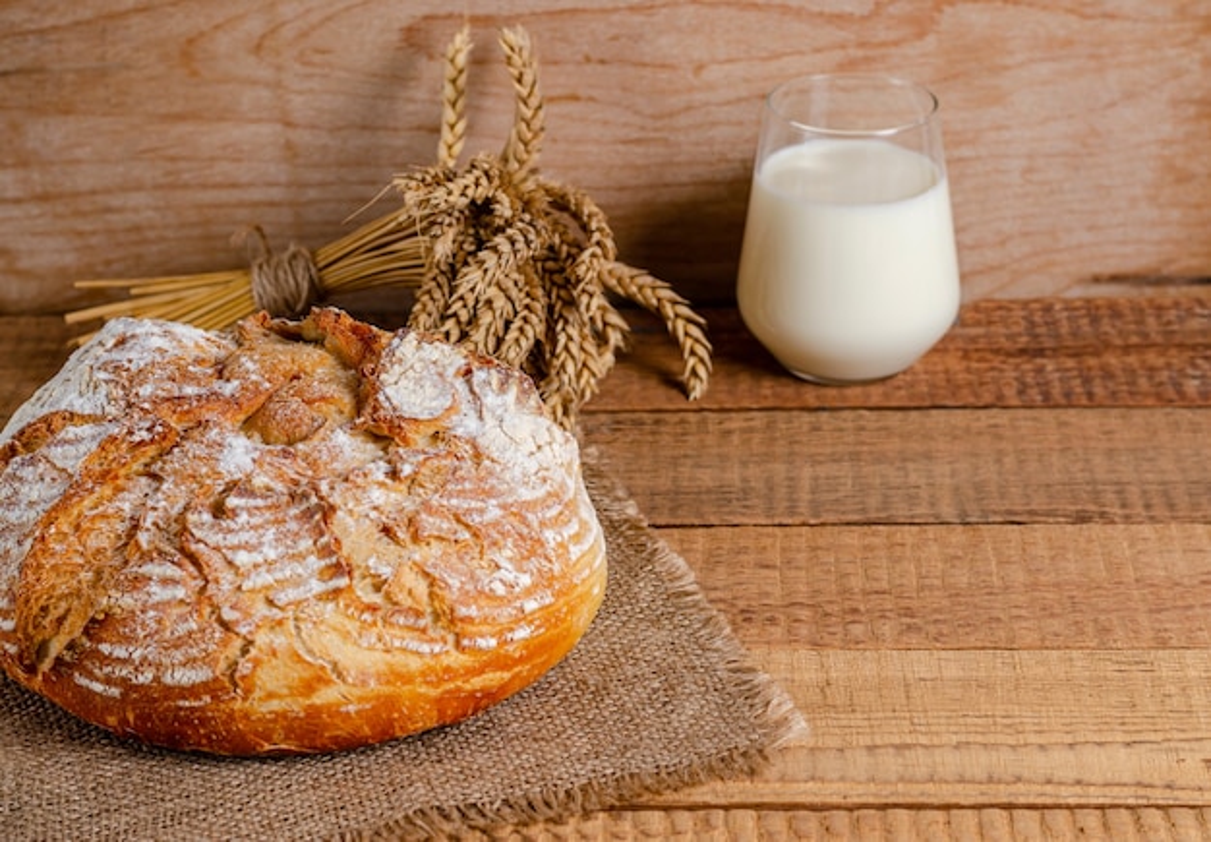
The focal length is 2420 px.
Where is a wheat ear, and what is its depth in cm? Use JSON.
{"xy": [523, 105], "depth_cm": 84.5}
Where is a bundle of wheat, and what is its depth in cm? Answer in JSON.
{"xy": [463, 260], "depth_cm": 84.1}
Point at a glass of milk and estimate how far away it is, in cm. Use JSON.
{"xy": [850, 227], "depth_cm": 83.3}
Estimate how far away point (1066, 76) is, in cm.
89.7
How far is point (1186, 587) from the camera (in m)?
0.77
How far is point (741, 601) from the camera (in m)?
0.77
